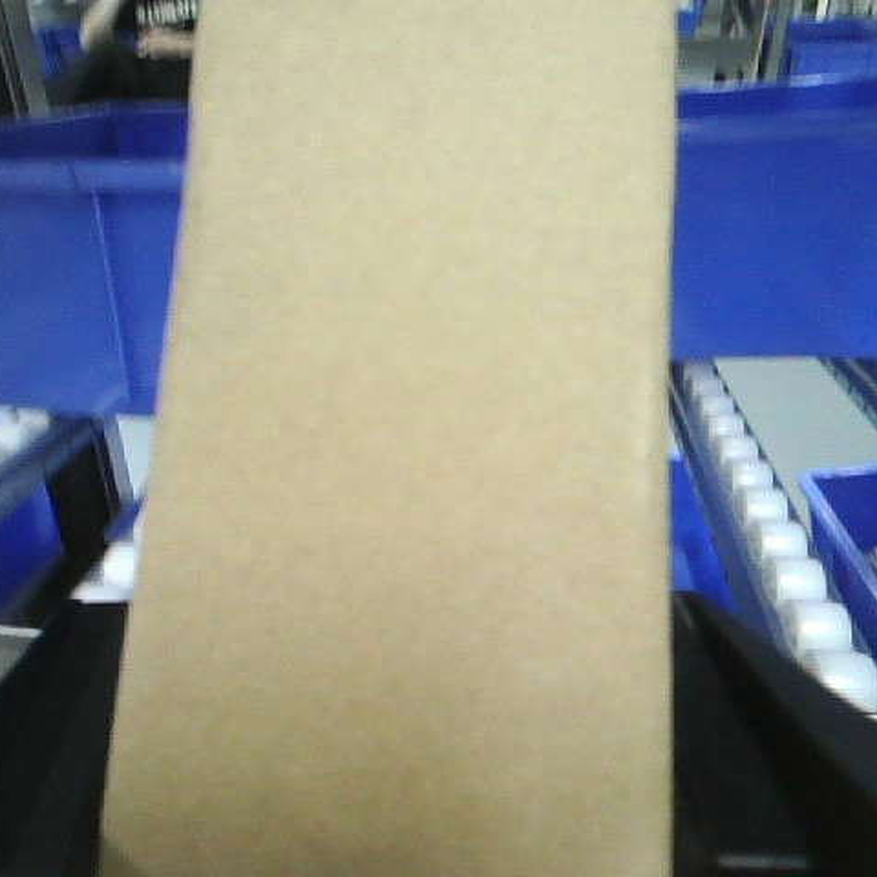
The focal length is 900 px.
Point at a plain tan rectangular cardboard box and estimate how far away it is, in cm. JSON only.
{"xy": [404, 459], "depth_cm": 8.0}
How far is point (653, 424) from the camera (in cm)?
7.8
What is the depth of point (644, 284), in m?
0.080
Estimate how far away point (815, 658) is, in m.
0.393
